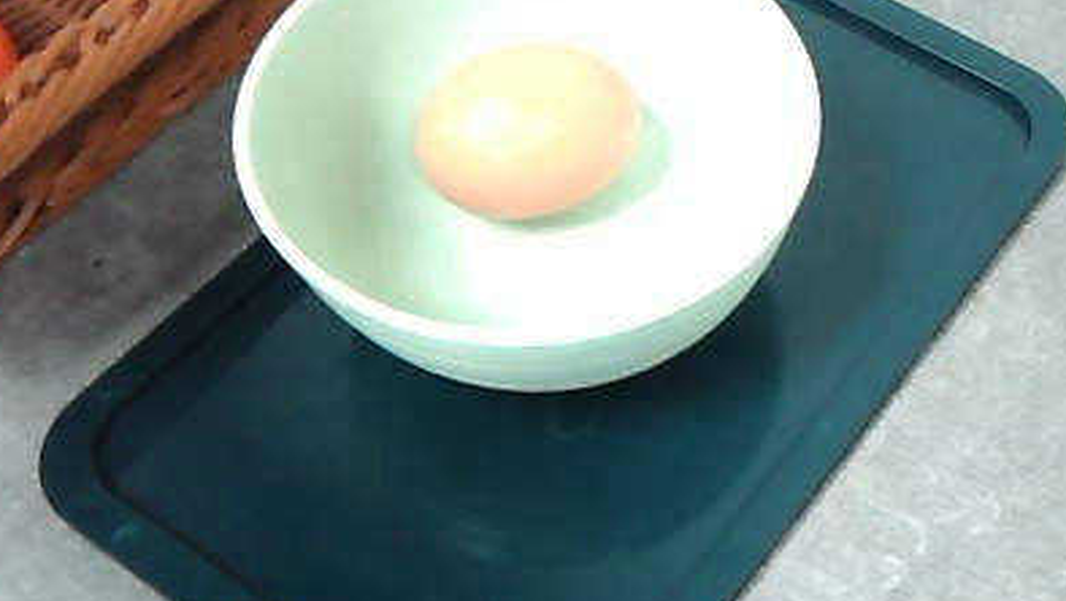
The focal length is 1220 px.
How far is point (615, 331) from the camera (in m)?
0.256
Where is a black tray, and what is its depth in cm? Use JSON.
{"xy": [510, 542], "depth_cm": 29.8}
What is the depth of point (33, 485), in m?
0.303
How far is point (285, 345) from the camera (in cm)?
32.2
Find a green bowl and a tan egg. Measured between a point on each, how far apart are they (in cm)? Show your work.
Green bowl: at (696, 139), depth ≈ 32.4 cm
Tan egg: at (528, 134), depth ≈ 30.7 cm
Difference in the image plane ≈ 4.2 cm
Depth difference = 32.4 - 30.7 = 1.7 cm
Straight-line distance = √(difference in the image plane² + depth difference²) = √(4.2² + 1.7²) = 4.5 cm
